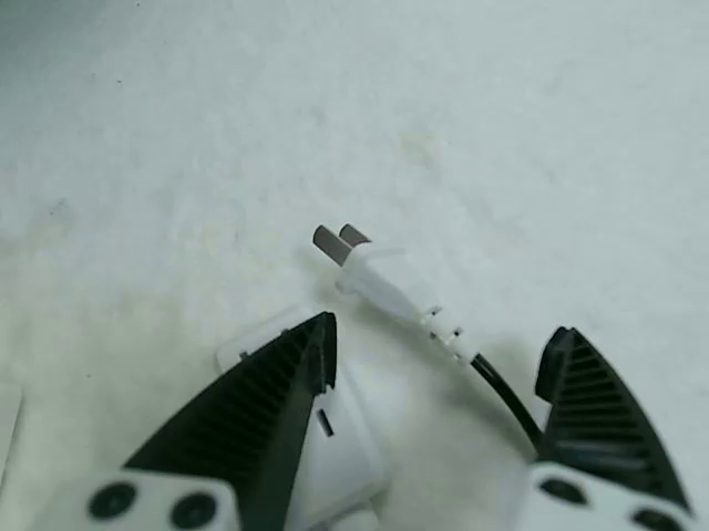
Q1. Would you say pixel (404, 281) or pixel (641, 479) is farther from the camera?
A1. pixel (404, 281)

Q2. Would you say pixel (392, 103) or pixel (300, 513) is farther from the camera?
A2. pixel (392, 103)

Q3. Would you say pixel (288, 302) or the slotted white block at (332, 454) is farther from the camera?
A3. pixel (288, 302)

Q4. Would you say pixel (381, 329) or pixel (225, 397) is farther from the camera?
A4. pixel (381, 329)

